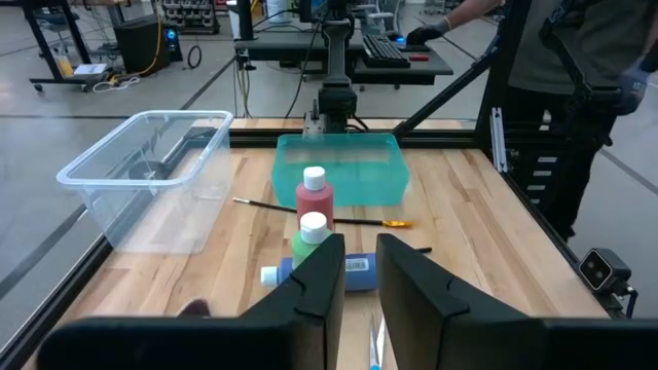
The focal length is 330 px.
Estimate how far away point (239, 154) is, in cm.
79.8
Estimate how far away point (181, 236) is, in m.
0.505
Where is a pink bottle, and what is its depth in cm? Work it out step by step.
Pixel: (314, 189)
Edge pixels: (296, 199), (332, 198)
Size in the image = sqrt((332 - 296)**2 + (199 - 198)**2) = 36 px
Actual size ~ 4.7 cm
Distance from the camera = focal length * actual size / size in the image = 330 * 4.7 / 36 = 43.1 cm
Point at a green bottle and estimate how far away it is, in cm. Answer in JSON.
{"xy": [314, 231], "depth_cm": 33.4}
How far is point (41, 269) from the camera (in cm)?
161.7
